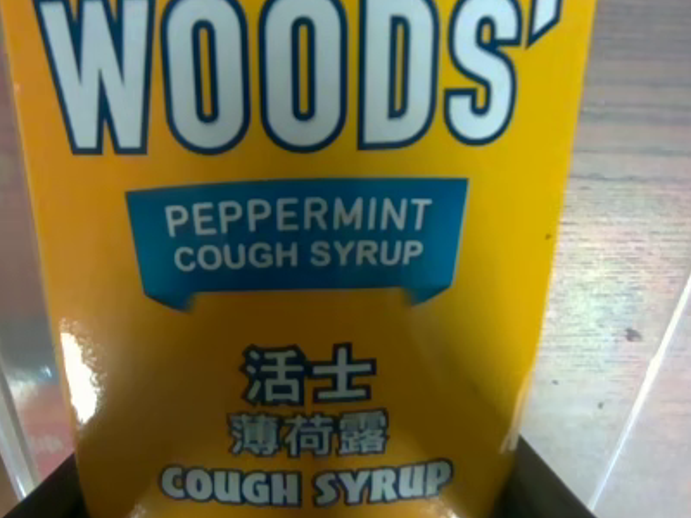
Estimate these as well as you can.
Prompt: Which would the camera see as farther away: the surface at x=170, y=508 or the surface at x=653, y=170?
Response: surface at x=653, y=170

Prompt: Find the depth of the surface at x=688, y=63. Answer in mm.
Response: 171

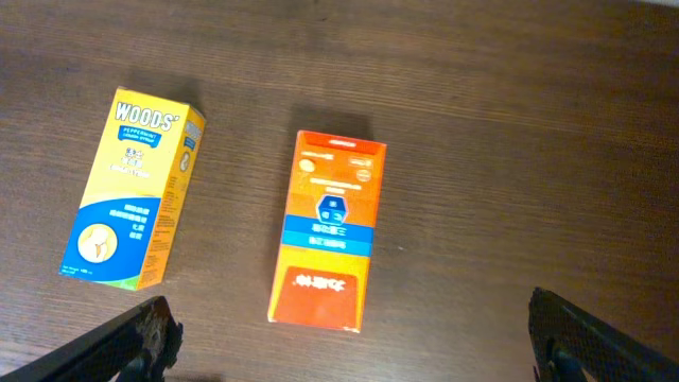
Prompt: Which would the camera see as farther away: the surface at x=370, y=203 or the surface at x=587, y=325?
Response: surface at x=370, y=203

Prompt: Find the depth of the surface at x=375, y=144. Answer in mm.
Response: 268

